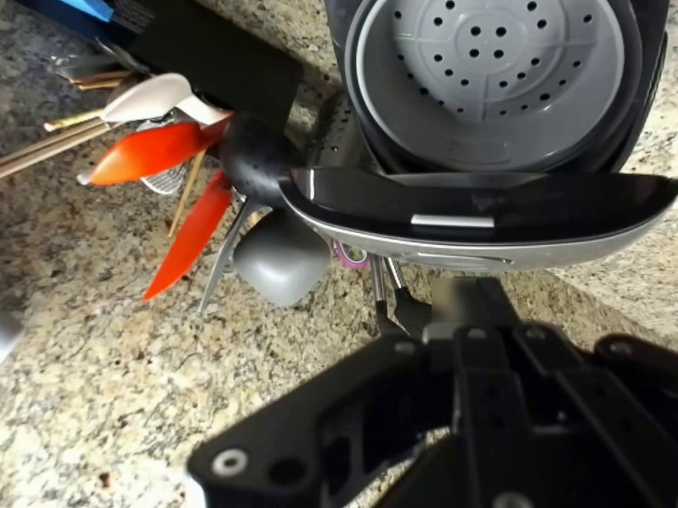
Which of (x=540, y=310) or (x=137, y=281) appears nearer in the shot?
(x=137, y=281)

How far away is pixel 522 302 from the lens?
2.508 feet

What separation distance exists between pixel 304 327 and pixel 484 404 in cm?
48.8

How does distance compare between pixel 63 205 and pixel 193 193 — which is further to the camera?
pixel 193 193

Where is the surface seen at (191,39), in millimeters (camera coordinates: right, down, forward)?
(-148, -218, 540)

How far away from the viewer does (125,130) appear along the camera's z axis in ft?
1.89

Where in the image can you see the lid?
(482,219)

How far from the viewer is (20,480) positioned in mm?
418

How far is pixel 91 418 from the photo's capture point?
0.45 meters

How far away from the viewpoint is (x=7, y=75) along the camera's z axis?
54.7cm

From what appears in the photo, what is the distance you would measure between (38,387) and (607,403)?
1.543ft

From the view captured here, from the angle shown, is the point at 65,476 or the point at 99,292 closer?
the point at 65,476

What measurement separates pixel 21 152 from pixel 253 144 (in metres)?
0.26

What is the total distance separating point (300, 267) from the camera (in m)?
0.44

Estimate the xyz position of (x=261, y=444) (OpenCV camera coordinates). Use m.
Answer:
(-0.013, 0.033, 0.091)

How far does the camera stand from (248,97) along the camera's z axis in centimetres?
53.4

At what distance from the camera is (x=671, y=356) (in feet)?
0.37

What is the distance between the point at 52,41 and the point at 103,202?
0.20 meters
